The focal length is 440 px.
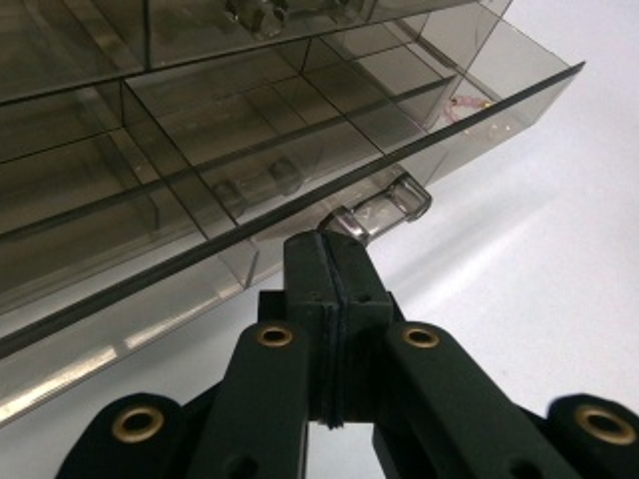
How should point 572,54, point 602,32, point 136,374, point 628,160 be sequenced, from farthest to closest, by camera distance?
point 602,32, point 572,54, point 628,160, point 136,374

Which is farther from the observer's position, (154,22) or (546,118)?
(546,118)

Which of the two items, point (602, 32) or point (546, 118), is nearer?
point (546, 118)

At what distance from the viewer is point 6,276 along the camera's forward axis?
0.115 metres

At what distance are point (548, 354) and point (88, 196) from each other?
184mm

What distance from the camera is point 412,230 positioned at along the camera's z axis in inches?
7.64

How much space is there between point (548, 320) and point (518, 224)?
0.050 metres

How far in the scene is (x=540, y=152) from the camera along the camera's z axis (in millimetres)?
255

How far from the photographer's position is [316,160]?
19.1cm

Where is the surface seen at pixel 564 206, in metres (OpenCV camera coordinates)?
(0.125, -0.017, 0.234)

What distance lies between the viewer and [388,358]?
0.228ft

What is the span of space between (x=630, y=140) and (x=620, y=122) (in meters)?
0.017

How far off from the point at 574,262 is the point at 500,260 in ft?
0.134

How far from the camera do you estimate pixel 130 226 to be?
0.477 feet

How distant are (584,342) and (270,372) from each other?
0.563 ft

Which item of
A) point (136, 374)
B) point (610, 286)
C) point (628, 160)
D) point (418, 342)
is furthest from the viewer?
point (628, 160)

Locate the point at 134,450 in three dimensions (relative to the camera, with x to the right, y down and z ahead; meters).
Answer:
(-0.022, 0.025, 0.049)

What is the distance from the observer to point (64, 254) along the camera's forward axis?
128mm

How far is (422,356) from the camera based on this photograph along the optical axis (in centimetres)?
6.7

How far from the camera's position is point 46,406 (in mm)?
115

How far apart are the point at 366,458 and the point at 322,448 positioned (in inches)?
0.56

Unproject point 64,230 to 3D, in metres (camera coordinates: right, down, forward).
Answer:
(-0.083, -0.003, 0.133)

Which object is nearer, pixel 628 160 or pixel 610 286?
pixel 610 286
